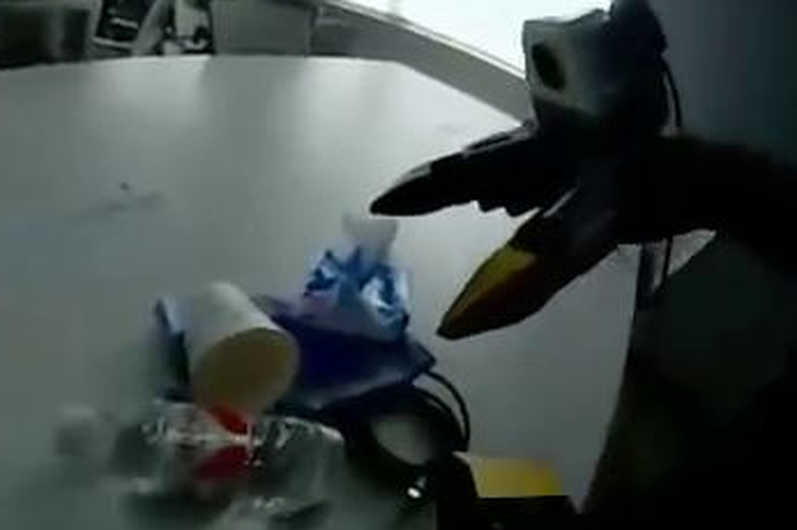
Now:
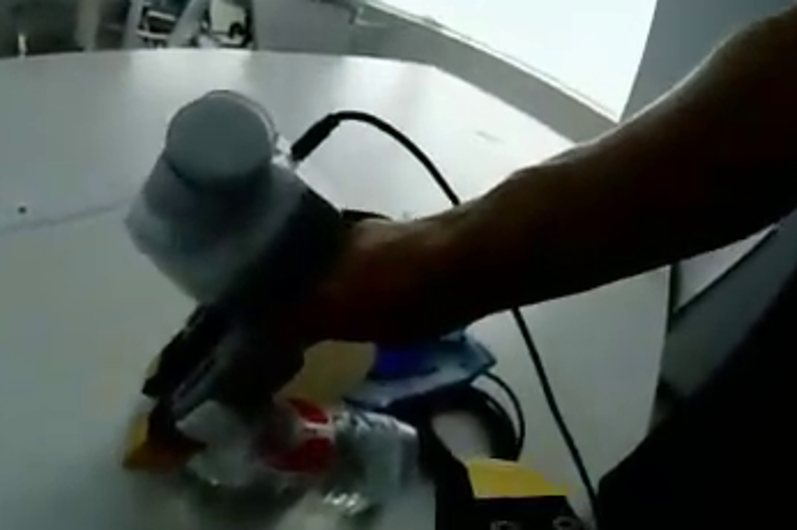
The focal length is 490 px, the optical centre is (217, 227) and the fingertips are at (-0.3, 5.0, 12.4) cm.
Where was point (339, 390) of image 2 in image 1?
[266, 396]
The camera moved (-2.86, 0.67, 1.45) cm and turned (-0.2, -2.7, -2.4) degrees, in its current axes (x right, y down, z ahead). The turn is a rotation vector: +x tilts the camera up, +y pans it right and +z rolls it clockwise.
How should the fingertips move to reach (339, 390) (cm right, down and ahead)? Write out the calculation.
In image 1: (266, 396)
Lens distortion: too large to triangulate
Depth by eye ≈ 29.1 cm
Right of the camera ≈ 7.7 cm
Down from the camera ≈ 10.3 cm
Offset = (right, down, depth) − fingertips = (7.7, 10.3, 29.1) − (-0.3, 5.0, 12.4) = (8.0, 5.3, 16.7) cm
Between the fingers? no
